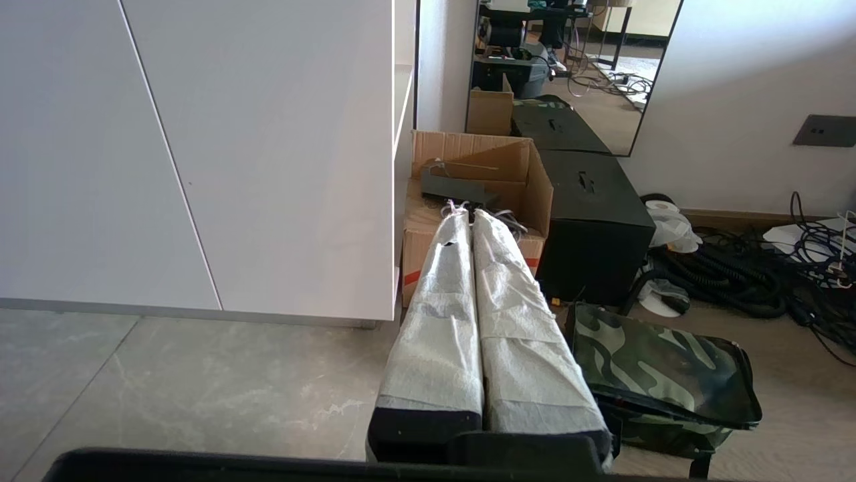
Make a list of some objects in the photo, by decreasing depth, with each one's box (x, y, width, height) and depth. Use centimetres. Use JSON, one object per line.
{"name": "black storage box", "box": [512, 105, 99, 49], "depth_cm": 139.5}
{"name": "cardboard box", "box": [466, 74, 48, 62], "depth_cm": 135.0}
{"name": "black wall socket", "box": [793, 114, 63, 33], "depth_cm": 124.3}
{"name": "rectangular mirror", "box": [471, 0, 210, 156], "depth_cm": 117.2}
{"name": "white plastic bag", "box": [648, 207, 55, 46], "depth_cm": 116.1}
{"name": "cardboard box", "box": [401, 131, 152, 176], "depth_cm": 111.2}
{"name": "black storage box", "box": [536, 151, 119, 154], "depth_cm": 98.4}
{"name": "white cabinet", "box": [0, 0, 219, 309], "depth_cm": 75.6}
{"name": "camouflage bag", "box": [566, 303, 196, 174], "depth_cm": 73.5}
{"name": "white cabinet", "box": [124, 0, 277, 319], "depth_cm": 64.1}

